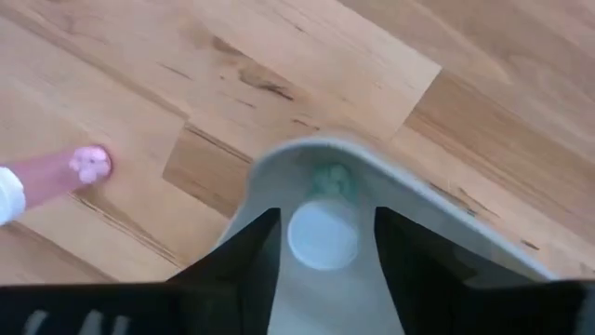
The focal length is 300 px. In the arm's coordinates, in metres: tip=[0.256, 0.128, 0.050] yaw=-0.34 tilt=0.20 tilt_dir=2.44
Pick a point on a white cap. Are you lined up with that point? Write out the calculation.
White cap: pixel (13, 201)
Where the gripper would land: (342, 175)
Gap right in the image ≈ -0.137 m
Gap up in the image ≈ -0.003 m
Image right, in the arm's axes = (cos(yaw), sin(yaw)) = (cos(-0.34), sin(-0.34)) = (0.943, -0.333)
Image up, in the arm's axes = (-sin(yaw), cos(yaw)) = (0.333, 0.943)
Move = gap right × image right + gap up × image up = -0.137 × (0.943, -0.333) + (-0.003) × (0.333, 0.943) = (-0.130, 0.043) m
Target = tip + move = (0.256, 0.128) + (-0.130, 0.043) = (0.126, 0.171) m
Distance to move = √((-0.130)² + 0.043²) = 0.137 m
Lined up (within 0.02 m)? 0.137 ≥ 0.02, so no
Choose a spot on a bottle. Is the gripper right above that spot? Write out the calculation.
Bottle: pixel (38, 178)
Where the gripper would land: (342, 175)
Gap right in the image ≈ -0.138 m
Gap up in the image ≈ 0.004 m
Image right, in the arm's axes = (cos(yaw), sin(yaw)) = (cos(-0.34), sin(-0.34)) = (0.943, -0.333)
Image up, in the arm's axes = (-sin(yaw), cos(yaw)) = (0.333, 0.943)
Move = gap right × image right + gap up × image up = -0.138 × (0.943, -0.333) + 0.004 × (0.333, 0.943) = (-0.129, 0.050) m
Target = tip + move = (0.256, 0.128) + (-0.129, 0.050) = (0.127, 0.178) m
Distance to move = √((-0.129)² + 0.050²) = 0.138 m
Lined up (within 0.02 m)? 0.138 ≥ 0.02, so no
